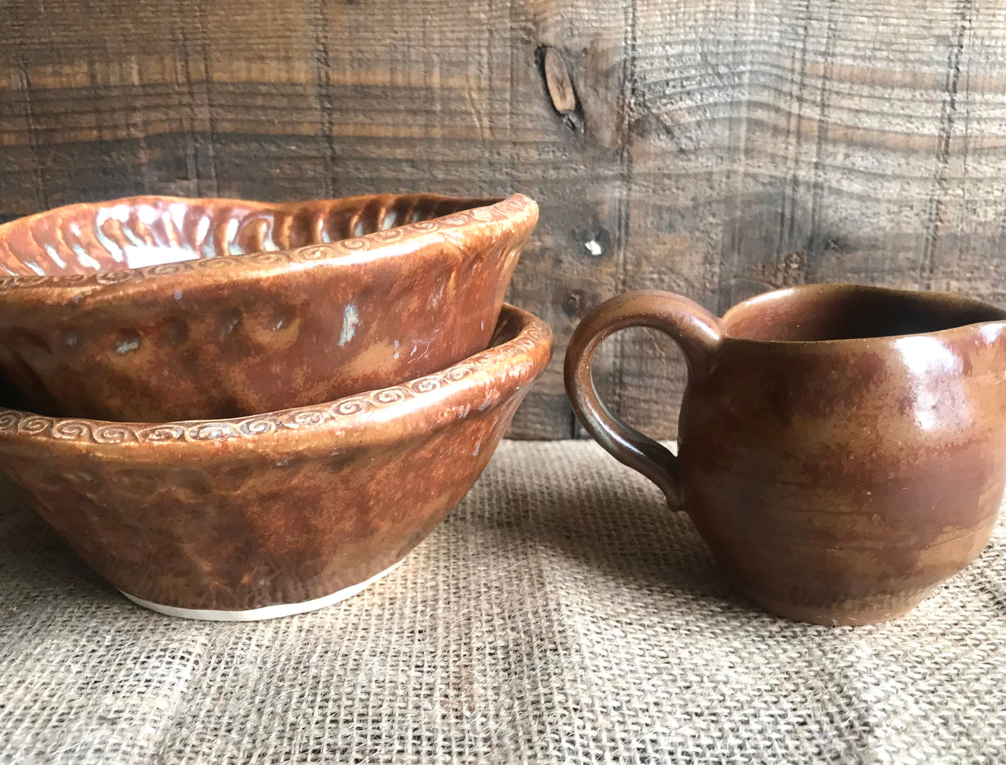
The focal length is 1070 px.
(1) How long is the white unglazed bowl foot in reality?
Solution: 0.071 m
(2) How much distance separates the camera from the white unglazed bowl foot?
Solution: 0.280 m
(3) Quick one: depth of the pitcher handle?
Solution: 0.292 m
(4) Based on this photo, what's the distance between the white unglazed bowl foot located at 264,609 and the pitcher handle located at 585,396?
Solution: 0.102 m
